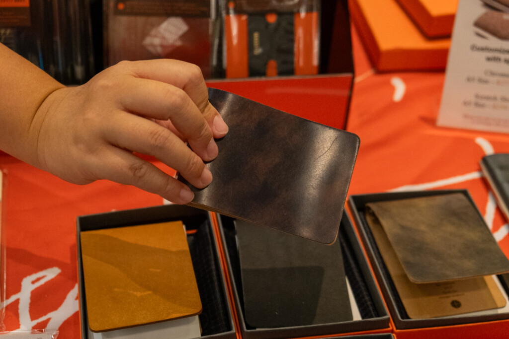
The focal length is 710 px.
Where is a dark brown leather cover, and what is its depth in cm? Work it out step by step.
Position in the image: (278, 169)
Endpoints: (217, 140), (344, 201)
Apparent span = √((344 − 217)² + (201 − 140)²) = 141 px
Actual span ≈ 8.3 cm
Distance from the camera = focal length × actual span / apparent span = 710 × 8.3 / 141 = 41.8 cm
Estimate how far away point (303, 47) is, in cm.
59.6
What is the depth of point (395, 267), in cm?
48.3
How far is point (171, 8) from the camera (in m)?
0.581
